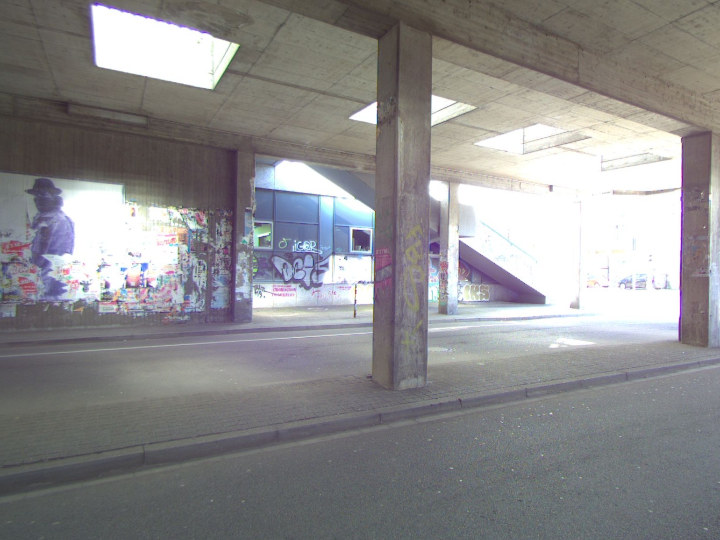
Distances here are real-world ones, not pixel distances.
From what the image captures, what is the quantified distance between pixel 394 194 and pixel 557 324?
9.24 m

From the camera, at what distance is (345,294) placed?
59.3ft

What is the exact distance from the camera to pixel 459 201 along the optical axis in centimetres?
1677

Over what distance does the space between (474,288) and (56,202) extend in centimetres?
1605

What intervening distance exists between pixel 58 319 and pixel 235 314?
3839 millimetres

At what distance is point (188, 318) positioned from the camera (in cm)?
1217

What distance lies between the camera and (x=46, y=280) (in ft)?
35.6

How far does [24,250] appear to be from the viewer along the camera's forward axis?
34.9 feet

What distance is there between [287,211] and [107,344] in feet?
29.0

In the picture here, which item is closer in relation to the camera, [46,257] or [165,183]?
[46,257]

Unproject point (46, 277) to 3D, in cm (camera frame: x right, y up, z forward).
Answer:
(-698, -15, 1083)

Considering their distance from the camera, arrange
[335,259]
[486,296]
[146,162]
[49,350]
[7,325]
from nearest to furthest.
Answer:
[49,350], [7,325], [146,162], [335,259], [486,296]

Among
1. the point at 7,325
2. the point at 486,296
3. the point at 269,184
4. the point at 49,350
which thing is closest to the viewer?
the point at 49,350

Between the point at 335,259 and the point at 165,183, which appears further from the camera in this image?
the point at 335,259

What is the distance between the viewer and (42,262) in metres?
10.8

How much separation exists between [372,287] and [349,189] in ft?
36.3

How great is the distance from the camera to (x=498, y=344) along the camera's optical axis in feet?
29.2

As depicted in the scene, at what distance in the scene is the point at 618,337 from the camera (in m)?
9.77

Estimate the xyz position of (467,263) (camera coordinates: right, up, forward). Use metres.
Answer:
(4.95, 0.29, 20.83)

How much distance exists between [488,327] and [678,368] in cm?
519

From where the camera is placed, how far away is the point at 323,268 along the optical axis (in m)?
17.6

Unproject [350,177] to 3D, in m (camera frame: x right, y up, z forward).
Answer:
(-0.29, 2.93, 15.26)

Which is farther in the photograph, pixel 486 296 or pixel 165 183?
pixel 486 296
